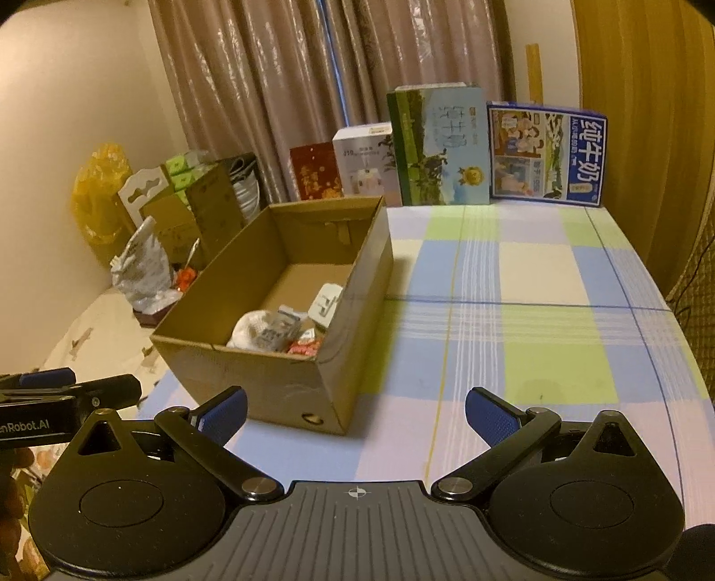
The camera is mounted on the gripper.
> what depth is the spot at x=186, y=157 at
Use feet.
~4.2 ft.
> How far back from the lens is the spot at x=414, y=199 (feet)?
~2.4 ft.
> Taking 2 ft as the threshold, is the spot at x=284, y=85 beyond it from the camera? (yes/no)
Yes.
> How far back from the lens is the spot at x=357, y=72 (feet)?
~4.2 ft.
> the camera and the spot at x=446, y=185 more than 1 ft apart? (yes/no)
Yes.
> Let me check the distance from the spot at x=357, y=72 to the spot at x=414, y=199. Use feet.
~3.4 ft.
